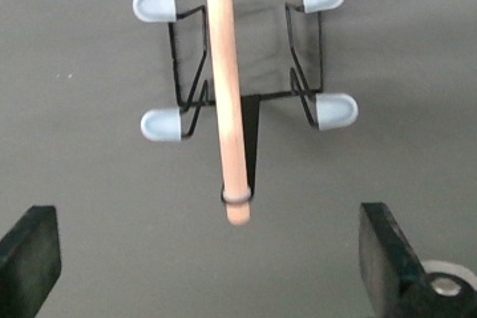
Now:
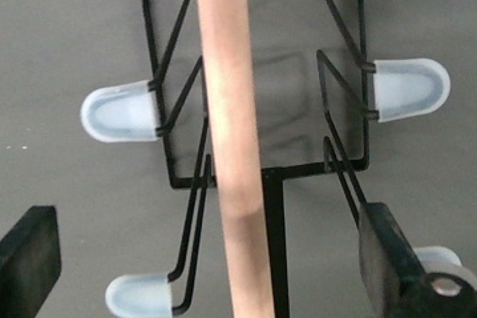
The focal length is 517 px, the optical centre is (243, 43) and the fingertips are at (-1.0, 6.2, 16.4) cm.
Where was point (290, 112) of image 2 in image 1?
[265, 52]
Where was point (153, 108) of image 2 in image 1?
[174, 2]
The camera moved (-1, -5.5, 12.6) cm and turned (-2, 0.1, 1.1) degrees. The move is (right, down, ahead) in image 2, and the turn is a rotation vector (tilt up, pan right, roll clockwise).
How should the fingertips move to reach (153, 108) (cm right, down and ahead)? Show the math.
In image 1: (174, 2)
Lens distortion: small
Without the rotation = (174, 2) rotated by (2, -0.1, -1.1) degrees = (172, -15)
Parallax in y = -15 - 108 = -123 px
Pixels from centre = -15 - 43 = -58 px
Depth = (focal length * move down - pixels from centre * move ahead) / parallax = (517 * (-5.5) - (-58) * 12.6) / (-123) = (-2843.5 - (-730.8)) / (-123) = -2112.7 / (-123) = 17.2 cm
Right of the camera = (x - centre x) * depth / focal length = (153 - 243) * 17.2 / 517 = -3.0 cm
Down from the camera = (y - centre y) * depth / focal length = (108 - 43) * 17.2 / 517 = 2.2 cm
From the fingertips = (right, down, depth) - fingertips = (-3.0, 2.2, 17.2) - (-1.0, 6.2, 16.4) = (-2.0, -4.0, 0.8) cm
If I closed now, would that point be between the fingertips? no
